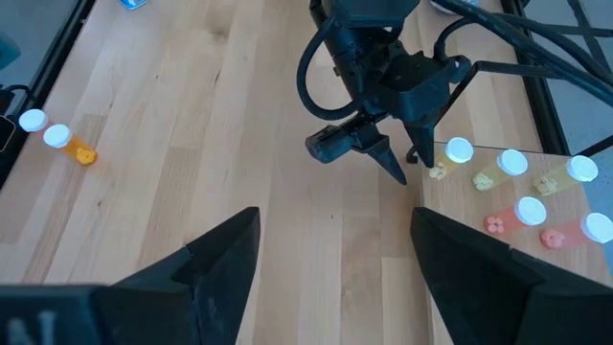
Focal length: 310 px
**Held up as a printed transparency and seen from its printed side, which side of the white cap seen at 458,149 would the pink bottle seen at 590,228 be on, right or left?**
right

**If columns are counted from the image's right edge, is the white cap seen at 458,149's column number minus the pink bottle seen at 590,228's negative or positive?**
positive

